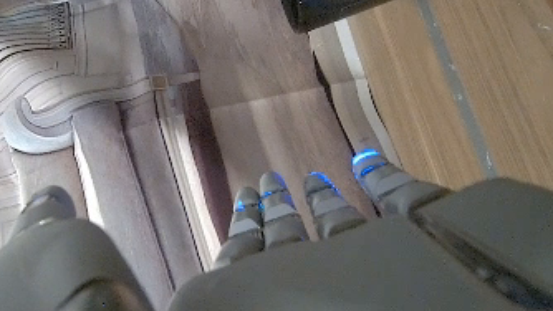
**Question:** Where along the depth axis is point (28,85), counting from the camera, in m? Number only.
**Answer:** 0.485

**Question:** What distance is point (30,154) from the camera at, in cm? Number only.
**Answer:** 53.1

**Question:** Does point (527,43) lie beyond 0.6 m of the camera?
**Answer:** no

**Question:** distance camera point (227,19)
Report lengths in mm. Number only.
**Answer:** 563

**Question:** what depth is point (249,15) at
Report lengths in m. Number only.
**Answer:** 0.564

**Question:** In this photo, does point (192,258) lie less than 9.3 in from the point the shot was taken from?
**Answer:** no

